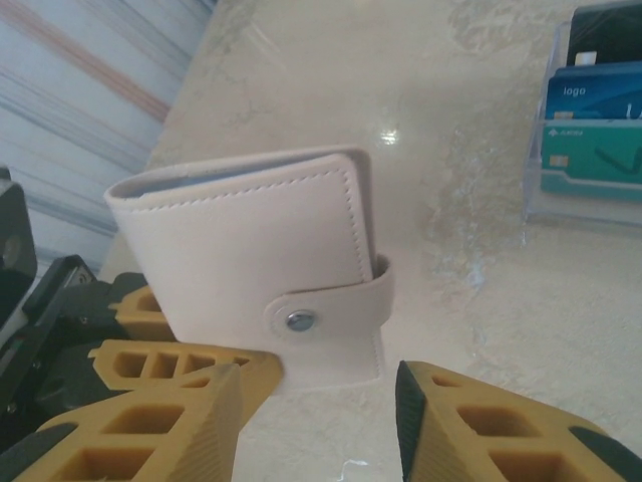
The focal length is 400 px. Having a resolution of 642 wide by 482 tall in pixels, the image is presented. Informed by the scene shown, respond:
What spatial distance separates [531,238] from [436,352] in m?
0.109

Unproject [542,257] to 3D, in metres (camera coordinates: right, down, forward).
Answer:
(0.158, 0.013, 0.278)

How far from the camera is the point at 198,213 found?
0.109 m

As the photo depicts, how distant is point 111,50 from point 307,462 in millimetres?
655

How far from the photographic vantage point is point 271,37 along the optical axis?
1.830 ft

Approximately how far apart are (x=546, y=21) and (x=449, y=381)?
1.219 ft

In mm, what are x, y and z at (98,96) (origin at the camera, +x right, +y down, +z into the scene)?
(-349, -225, 623)

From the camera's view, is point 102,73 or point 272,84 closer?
point 272,84

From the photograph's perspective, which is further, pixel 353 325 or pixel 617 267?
pixel 617 267

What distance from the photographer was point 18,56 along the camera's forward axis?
1.766 ft

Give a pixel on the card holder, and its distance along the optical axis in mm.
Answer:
[246, 251], 117 mm

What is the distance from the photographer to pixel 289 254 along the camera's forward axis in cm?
11.9

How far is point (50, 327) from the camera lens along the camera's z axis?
14.5 cm

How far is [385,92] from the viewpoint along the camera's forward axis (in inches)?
16.05

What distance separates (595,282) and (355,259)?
0.217 meters

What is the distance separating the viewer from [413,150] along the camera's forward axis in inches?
14.40

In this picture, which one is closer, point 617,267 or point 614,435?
point 614,435

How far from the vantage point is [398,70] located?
1.336 feet
